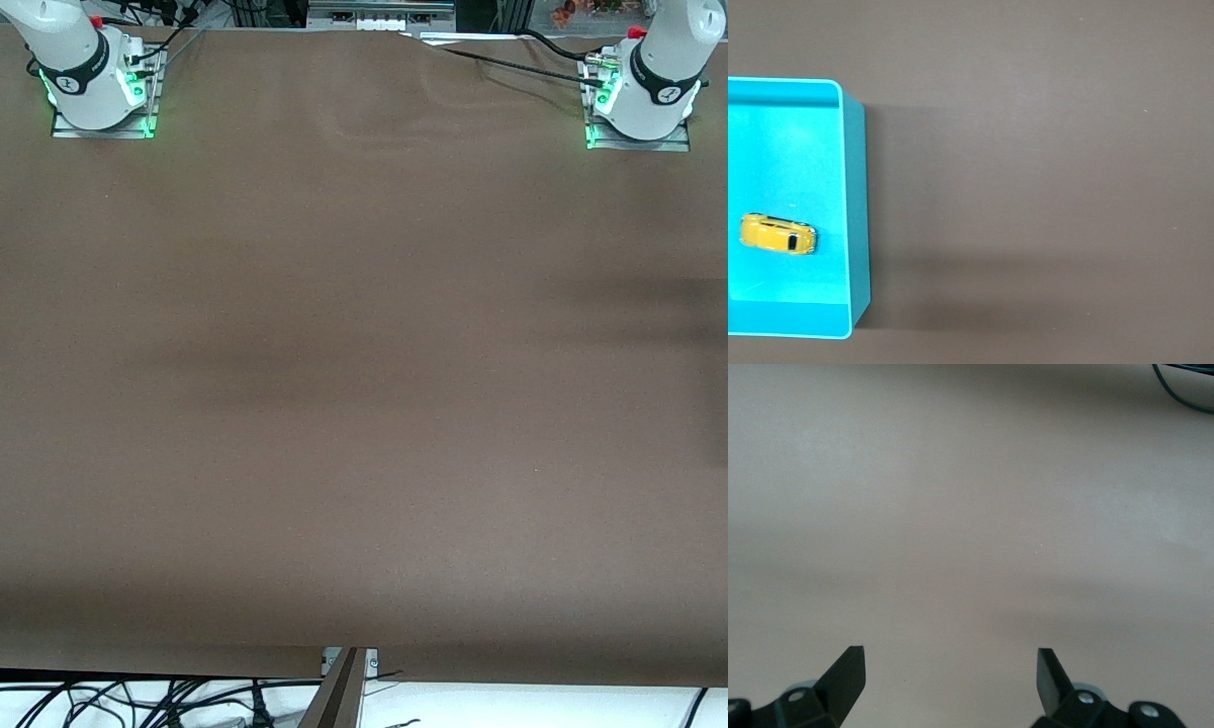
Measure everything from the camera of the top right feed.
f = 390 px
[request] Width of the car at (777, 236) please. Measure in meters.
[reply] ~0.047 m
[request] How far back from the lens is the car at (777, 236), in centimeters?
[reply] ~54.8 cm
